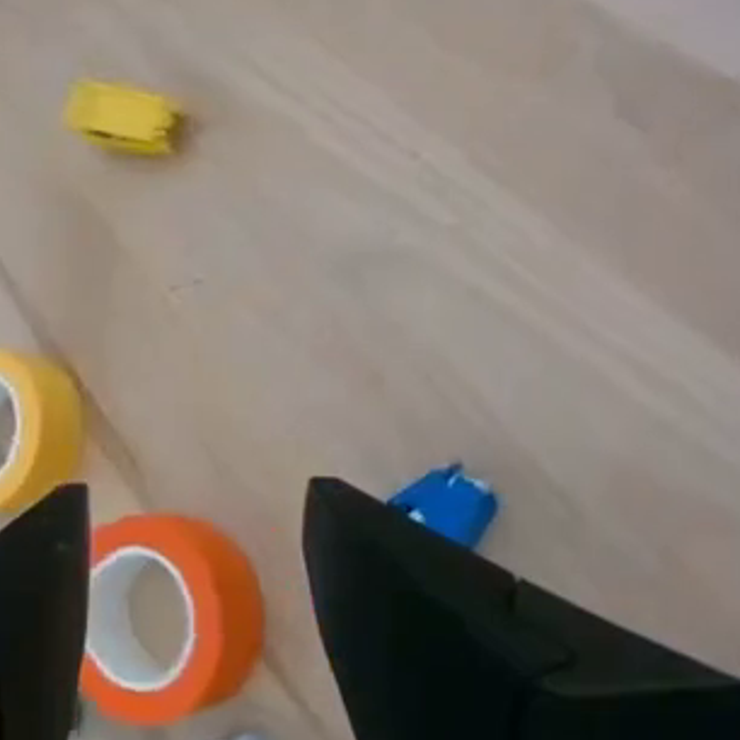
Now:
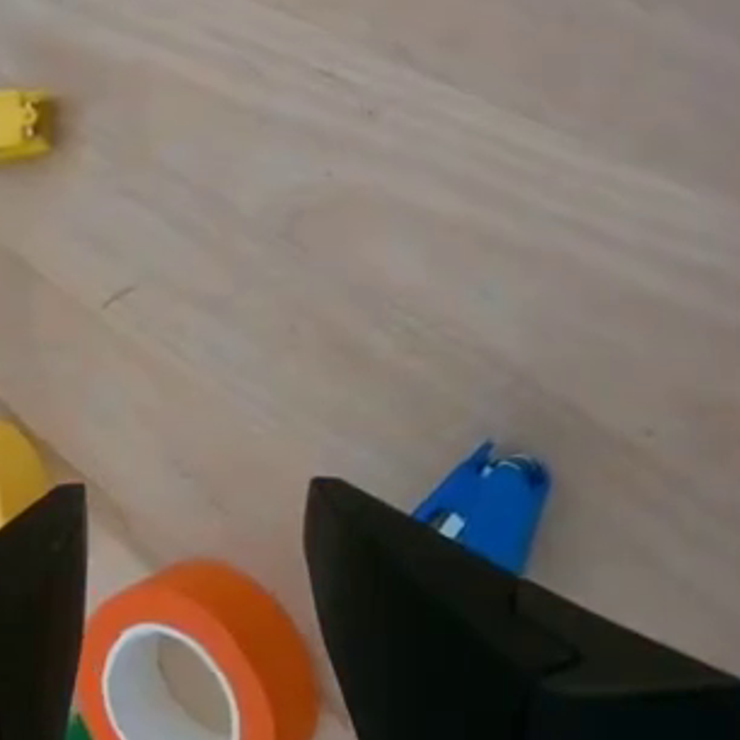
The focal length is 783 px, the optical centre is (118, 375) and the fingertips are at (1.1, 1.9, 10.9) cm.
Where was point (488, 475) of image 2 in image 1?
[452, 485]
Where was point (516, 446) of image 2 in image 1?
[477, 473]
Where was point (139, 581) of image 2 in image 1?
[139, 514]
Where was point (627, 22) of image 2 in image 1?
[648, 178]
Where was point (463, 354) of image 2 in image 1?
[456, 397]
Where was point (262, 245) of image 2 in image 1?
[322, 274]
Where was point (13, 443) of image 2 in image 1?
[60, 382]
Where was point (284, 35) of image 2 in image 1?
[388, 118]
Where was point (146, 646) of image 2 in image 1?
[128, 571]
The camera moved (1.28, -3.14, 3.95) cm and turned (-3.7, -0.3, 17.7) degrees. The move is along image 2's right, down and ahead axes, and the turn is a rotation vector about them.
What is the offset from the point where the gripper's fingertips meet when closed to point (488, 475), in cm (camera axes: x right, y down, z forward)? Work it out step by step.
Same point in image 1: (452, 485)
Lens distortion: small
Without the rotation = (452, 485) rotated by (3.7, 0.3, -17.7) degrees = (466, 328)
Parallax in y = 328 − 475 = -147 px
Pixels from centre = 328 − 375 = -47 px
Depth = (focal length × move down − pixels from centre × move ahead) ÷ parallax = (783 × (-3.14) − (-47) × 3.95) ÷ (-147) = (-2458.62 − (-185.65)) ÷ (-147) = -2272.97 ÷ (-147) = 15.5 cm
Right of the camera = (x − centre x) × depth ÷ focal length = (488 − 118) × 15.5 ÷ 783 = 7.3 cm
Down from the camera = (y − centre y) × depth ÷ focal length = (475 − 375) × 15.5 ÷ 783 = 2.0 cm
From the fingertips = (right, down, depth) − fingertips = (7.3, 2.0, 15.5) − (1.1, 1.9, 10.9) = (6.2, 0.1, 4.6) cm
If I closed now, would that point be between the fingertips? no
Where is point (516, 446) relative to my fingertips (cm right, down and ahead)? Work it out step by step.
Same point in image 1: (477, 473)
Lens distortion: small
Without the rotation = (477, 473) rotated by (3.7, 0.3, -17.7) degrees = (486, 309)
Parallax in y = 309 − 446 = -137 px
Pixels from centre = 309 − 375 = -66 px
Depth = (focal length × move down − pixels from centre × move ahead) ÷ parallax = (783 × (-3.14) − (-66) × 3.95) ÷ (-137) = (-2458.62 − (-260.7)) ÷ (-137) = -2197.92 ÷ (-137) = 16.0 cm
Right of the camera = (x − centre x) × depth ÷ focal length = (516 − 118) × 16.0 ÷ 783 = 8.1 cm
Down from the camera = (y − centre y) × depth ÷ focal length = (446 − 375) × 16.0 ÷ 783 = 1.5 cm
From the fingertips = (right, down, depth) − fingertips = (8.1, 1.5, 16.0) − (1.1, 1.9, 10.9) = (7.0, -0.4, 5.1) cm
If I closed now, would that point be between the fingertips? no
